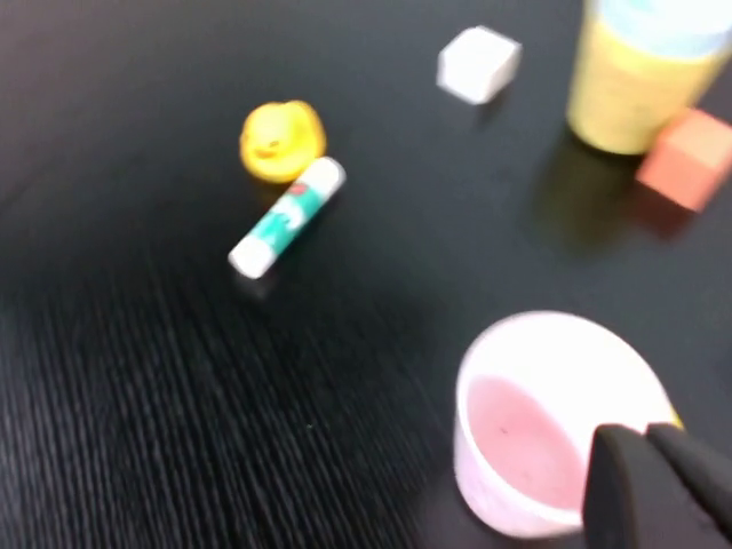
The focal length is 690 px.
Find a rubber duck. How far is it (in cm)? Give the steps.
Position in the image: (283, 134)
Opposite edges: (240, 142), (325, 142)
Span in the image = 325 - 240 = 85 px
True span: about 5.3 cm
Distance = focal length * true span / span in the image = 690 * 5.3 / 85 = 43.0 cm
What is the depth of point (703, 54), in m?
0.362
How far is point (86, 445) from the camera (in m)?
0.341
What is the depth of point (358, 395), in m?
0.360
